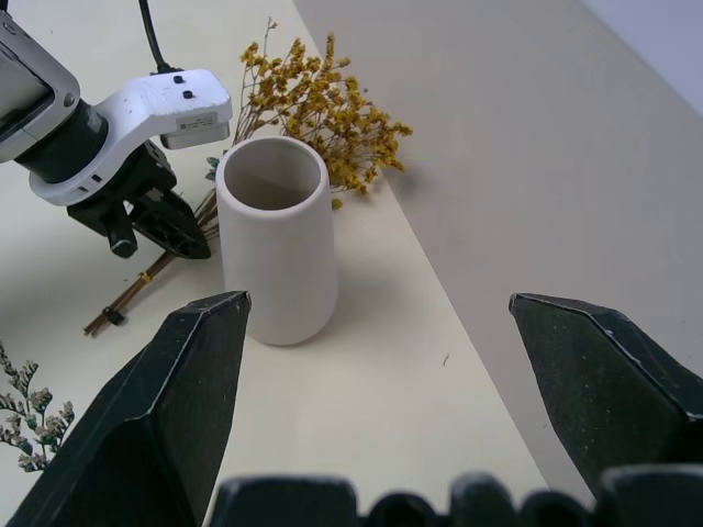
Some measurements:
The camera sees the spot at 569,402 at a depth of 80 mm.
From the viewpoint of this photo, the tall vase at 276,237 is 226 mm away.
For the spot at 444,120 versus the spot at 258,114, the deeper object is the spot at 444,120.
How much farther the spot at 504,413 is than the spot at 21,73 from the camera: 111 mm.
